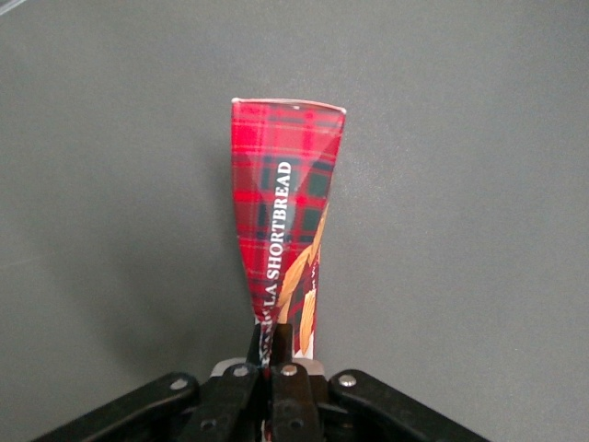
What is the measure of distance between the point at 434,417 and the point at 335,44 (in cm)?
21.7

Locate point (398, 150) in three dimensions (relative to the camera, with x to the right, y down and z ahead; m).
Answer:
(0.067, -0.050, 0.238)

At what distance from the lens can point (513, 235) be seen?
249 mm

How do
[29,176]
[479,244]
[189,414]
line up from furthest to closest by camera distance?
1. [479,244]
2. [29,176]
3. [189,414]

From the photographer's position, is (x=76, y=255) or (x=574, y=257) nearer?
(x=76, y=255)

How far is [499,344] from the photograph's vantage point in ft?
0.833

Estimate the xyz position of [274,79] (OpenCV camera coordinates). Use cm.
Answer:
(-1.4, -9.4, 22.8)

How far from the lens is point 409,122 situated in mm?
237

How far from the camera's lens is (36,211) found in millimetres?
222

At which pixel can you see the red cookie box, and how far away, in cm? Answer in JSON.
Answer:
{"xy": [287, 230], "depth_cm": 13.1}

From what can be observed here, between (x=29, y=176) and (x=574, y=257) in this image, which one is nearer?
(x=29, y=176)

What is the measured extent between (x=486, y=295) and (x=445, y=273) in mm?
34

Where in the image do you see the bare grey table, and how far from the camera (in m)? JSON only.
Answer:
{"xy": [478, 183], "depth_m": 0.244}

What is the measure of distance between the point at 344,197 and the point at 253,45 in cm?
11.3

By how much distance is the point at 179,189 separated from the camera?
0.228 metres

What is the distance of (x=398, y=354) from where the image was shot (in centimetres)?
24.8

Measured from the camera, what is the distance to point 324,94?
231mm

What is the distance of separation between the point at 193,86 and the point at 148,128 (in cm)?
3.9

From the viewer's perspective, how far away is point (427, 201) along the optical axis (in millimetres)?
242
